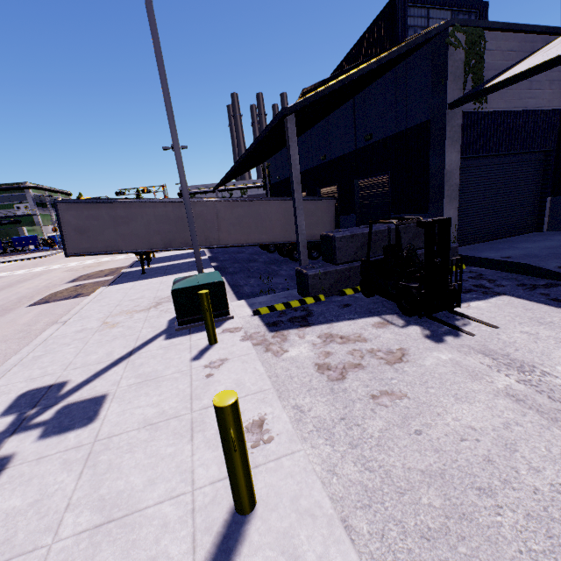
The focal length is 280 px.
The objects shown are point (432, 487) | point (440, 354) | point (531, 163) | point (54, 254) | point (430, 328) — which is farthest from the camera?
point (54, 254)

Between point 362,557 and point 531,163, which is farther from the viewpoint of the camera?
point 531,163

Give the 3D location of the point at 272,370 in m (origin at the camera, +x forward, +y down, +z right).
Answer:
(5.13, 1.64, -0.15)

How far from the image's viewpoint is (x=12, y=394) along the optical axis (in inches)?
201

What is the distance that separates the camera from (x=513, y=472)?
9.30ft

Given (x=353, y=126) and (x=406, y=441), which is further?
(x=353, y=126)

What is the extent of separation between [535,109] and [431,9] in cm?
625

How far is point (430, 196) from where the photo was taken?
1097cm

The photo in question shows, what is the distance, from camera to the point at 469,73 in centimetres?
984

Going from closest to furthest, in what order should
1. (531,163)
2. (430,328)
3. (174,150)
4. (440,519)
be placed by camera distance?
(440,519) < (430,328) < (174,150) < (531,163)

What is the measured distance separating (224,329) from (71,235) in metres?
12.2

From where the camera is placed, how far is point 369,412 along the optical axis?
152 inches

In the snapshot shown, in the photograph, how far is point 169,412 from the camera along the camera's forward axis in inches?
162

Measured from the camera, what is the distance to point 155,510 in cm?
274

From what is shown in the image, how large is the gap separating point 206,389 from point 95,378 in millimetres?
2412

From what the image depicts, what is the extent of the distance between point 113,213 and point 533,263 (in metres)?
17.5

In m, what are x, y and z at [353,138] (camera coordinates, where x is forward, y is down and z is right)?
(15.28, -7.71, 3.99)

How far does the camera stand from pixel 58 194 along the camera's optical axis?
79375 mm

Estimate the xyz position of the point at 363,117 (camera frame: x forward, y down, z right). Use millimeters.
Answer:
(14195, -8229, 4192)

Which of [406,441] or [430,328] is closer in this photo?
[406,441]

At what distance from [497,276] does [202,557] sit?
10041 mm

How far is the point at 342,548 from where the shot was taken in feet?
7.44

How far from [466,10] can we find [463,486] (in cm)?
1858
